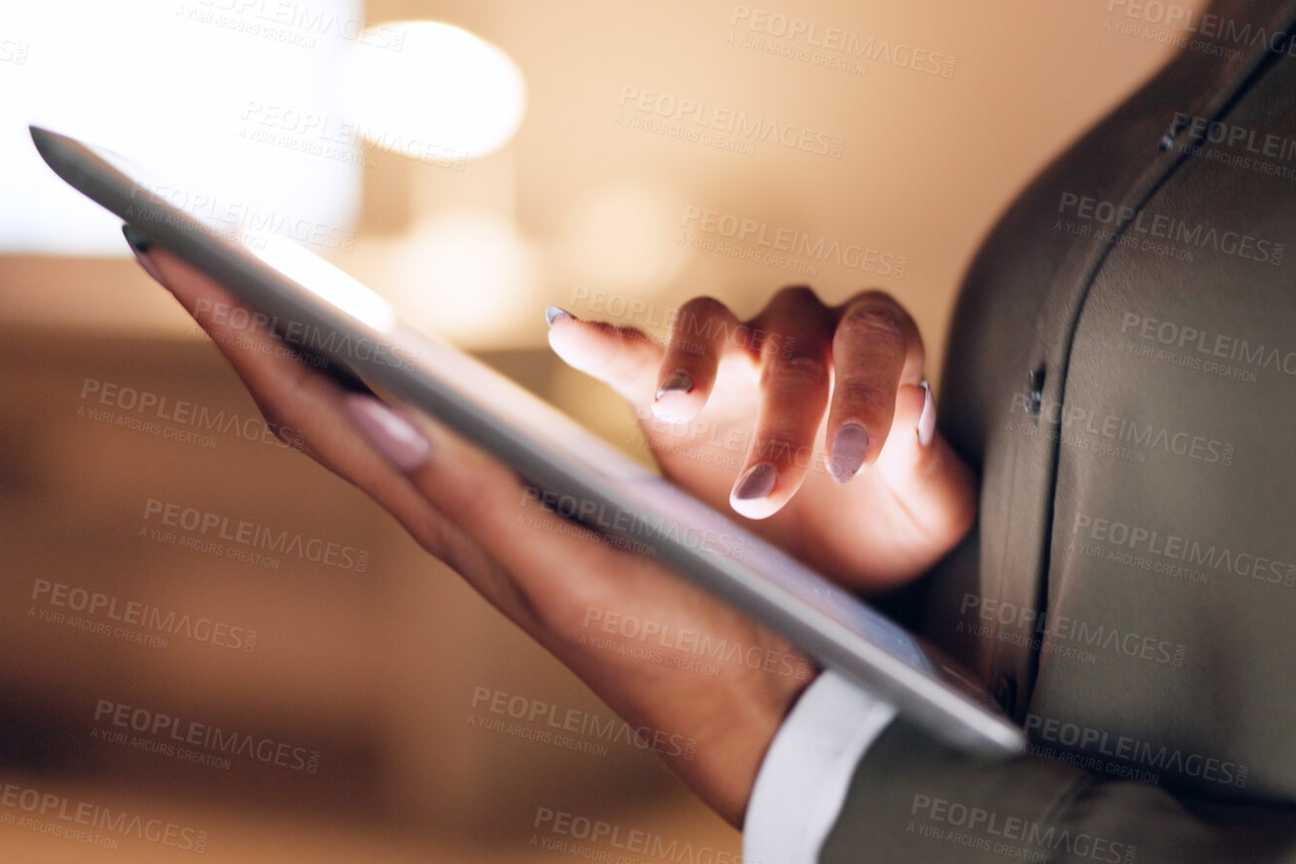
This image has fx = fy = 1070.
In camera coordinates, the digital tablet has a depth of 22 centimetres.
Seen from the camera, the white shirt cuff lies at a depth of 24 centimetres.
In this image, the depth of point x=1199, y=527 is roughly 24 centimetres.
